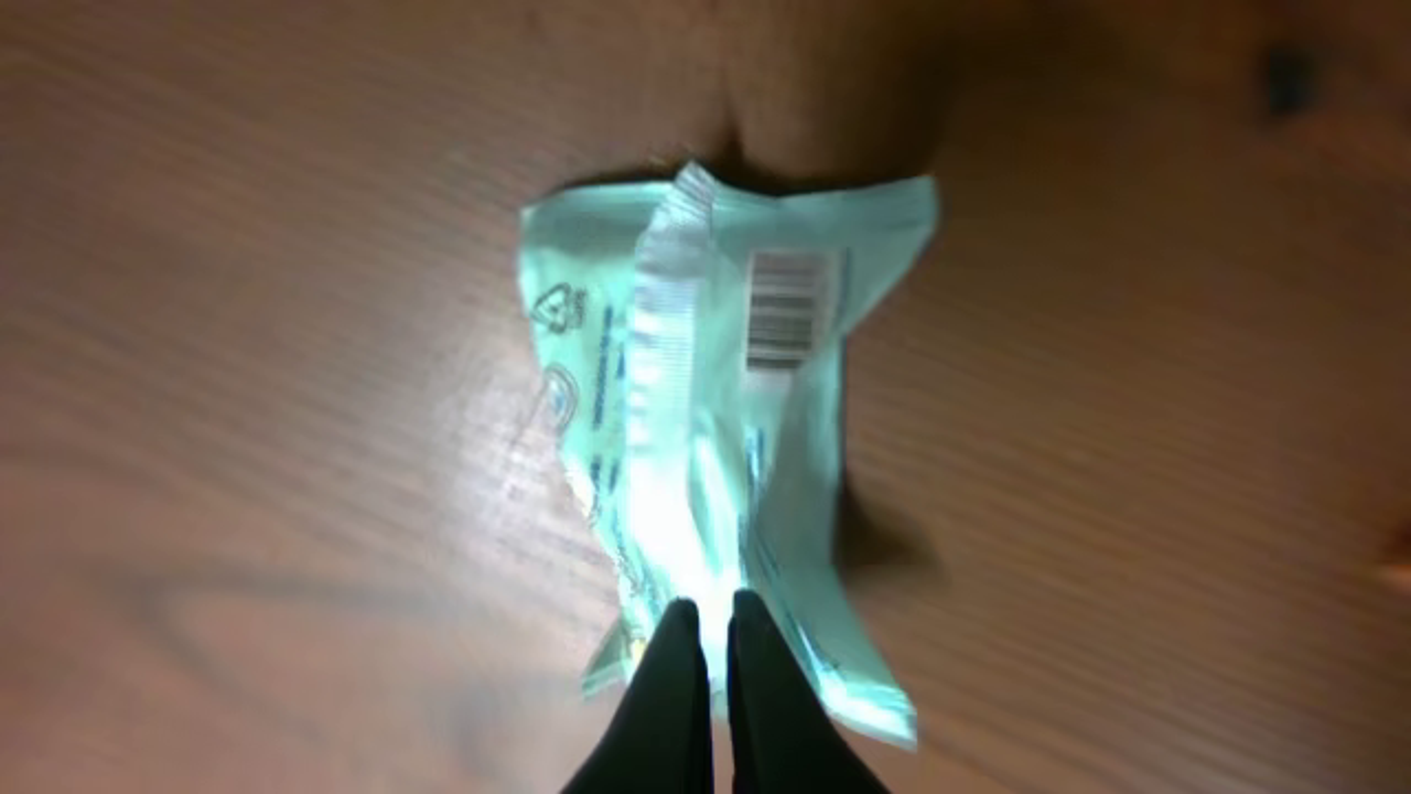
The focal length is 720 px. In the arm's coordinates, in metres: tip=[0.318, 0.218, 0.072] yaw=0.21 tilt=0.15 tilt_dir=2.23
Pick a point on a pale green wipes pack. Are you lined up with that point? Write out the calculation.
Pale green wipes pack: at (697, 283)
Where the gripper would land: (718, 480)
Gap right in the image ≈ -0.006 m
Gap up in the image ≈ 0.039 m
Image right, in the arm's axes = (cos(yaw), sin(yaw)) = (cos(0.21), sin(0.21)) = (0.978, 0.208)
Image up, in the arm's axes = (-sin(yaw), cos(yaw)) = (-0.208, 0.978)
Move = gap right * image right + gap up * image up = -0.006 * (0.978, 0.208) + 0.039 * (-0.208, 0.978) = (-0.014, 0.037) m
Target = tip + move = (0.318, 0.218) + (-0.014, 0.037) = (0.304, 0.255) m
Length of the move = sqrt((-0.014)^2 + 0.037^2) = 0.040 m
Lined up (within 0.02 m)? 0.040 >= 0.02, so no
